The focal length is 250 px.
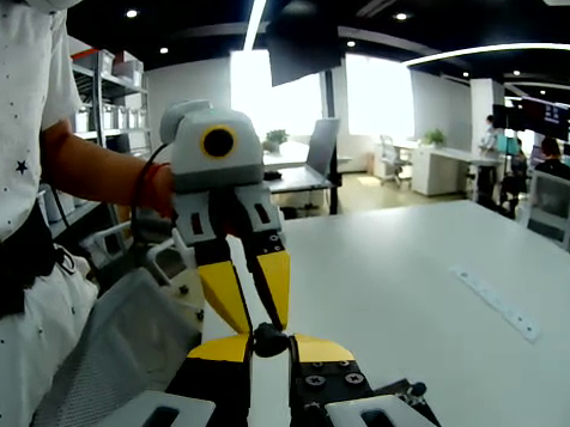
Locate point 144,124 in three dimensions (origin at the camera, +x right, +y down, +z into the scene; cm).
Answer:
(-175.6, -113.3, 271.4)

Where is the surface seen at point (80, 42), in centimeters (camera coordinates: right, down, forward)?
(-227.2, -199.4, 167.2)

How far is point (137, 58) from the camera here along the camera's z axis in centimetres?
323.6

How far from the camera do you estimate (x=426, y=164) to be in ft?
11.732

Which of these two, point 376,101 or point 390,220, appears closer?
point 390,220

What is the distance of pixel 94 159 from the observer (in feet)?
0.892

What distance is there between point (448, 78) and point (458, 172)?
298.3 cm

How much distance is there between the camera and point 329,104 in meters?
0.997

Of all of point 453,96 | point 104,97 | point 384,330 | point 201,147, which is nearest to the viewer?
point 201,147

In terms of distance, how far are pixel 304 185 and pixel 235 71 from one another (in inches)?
158.60

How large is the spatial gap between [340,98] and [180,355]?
4.973 meters

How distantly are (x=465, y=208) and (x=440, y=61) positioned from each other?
573.8cm

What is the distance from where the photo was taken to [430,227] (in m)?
0.770

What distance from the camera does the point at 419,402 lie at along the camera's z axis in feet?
0.670

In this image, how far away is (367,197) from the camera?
12.168 ft

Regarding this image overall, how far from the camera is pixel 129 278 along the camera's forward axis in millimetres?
311

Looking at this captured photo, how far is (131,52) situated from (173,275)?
3.984 m

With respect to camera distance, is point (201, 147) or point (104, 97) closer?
point (201, 147)

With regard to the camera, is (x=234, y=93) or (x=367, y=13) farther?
(x=234, y=93)

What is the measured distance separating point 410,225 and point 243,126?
0.774 m

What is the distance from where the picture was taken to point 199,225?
0.180 metres

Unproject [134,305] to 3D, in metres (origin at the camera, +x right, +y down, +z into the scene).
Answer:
(-0.211, 0.132, 0.298)

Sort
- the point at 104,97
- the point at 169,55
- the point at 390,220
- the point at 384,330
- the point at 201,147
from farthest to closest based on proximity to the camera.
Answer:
the point at 169,55 > the point at 104,97 > the point at 390,220 > the point at 384,330 > the point at 201,147
